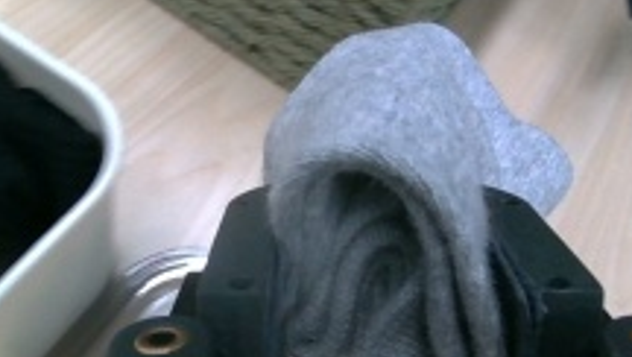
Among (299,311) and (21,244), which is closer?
(299,311)

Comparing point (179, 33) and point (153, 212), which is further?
point (179, 33)

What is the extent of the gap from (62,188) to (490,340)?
12.2 centimetres

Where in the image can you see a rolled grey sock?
(411, 226)

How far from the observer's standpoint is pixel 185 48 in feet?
0.902

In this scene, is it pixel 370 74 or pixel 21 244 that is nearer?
pixel 370 74

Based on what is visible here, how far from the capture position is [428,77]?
0.301 feet

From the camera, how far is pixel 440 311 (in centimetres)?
7.7

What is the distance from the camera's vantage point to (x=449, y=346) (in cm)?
7.7

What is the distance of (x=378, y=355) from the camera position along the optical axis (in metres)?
0.084

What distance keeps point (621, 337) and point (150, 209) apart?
19.4cm

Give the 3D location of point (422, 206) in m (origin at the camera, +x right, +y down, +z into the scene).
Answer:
(0.013, 0.003, 0.076)

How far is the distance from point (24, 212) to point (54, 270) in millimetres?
16

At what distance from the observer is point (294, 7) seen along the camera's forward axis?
23.9cm

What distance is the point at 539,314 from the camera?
6.9cm

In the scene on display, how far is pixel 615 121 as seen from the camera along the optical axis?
30.9 cm

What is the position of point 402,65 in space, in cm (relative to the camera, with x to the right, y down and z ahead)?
(1.2, -1.6, 9.1)

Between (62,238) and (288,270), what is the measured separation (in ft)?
0.269
